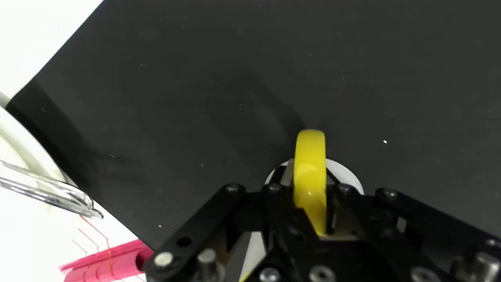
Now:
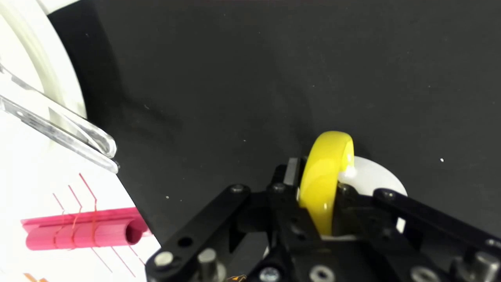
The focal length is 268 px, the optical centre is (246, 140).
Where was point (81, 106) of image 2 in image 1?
[57, 171]
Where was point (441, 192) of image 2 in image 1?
[398, 171]
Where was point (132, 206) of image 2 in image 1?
[136, 238]
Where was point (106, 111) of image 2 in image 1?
[83, 167]
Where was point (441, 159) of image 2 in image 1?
[384, 141]
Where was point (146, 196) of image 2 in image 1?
[143, 228]
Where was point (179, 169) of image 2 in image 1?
[160, 200]
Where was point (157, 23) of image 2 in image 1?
[91, 86]
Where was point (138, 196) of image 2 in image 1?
[138, 229]
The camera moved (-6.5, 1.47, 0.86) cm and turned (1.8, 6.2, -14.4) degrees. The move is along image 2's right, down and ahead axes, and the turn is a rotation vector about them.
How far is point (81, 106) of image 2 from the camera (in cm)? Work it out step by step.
Match in image 1: (57, 171)
Lens distortion: small
Without the rotation = (57, 171) rotated by (-1.8, -6.2, 14.4) degrees = (7, 126)
Shift in x = 7 - 81 = -74 px
Pixels from centre = 7 - 246 = -239 px
Depth = (focal length * move right - pixels from centre * move ahead) / shift = (268 * (-6.5) - (-239) * 0.86) / (-74) = (-1742 - (-205.54)) / (-74) = -1536.46 / (-74) = 20.8 cm
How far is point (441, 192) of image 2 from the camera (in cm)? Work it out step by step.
Match in image 1: (398, 171)
Lens distortion: small
Without the rotation = (398, 171) rotated by (-1.8, -6.2, 14.4) degrees = (350, 209)
Shift in x = 350 - 441 = -91 px
Pixels from centre = 350 - 246 = 104 px
Depth = (focal length * move right - pixels from centre * move ahead) / shift = (268 * (-6.5) - 104 * 0.86) / (-91) = (-1742 - 89.44) / (-91) = -1831.44 / (-91) = 20.1 cm
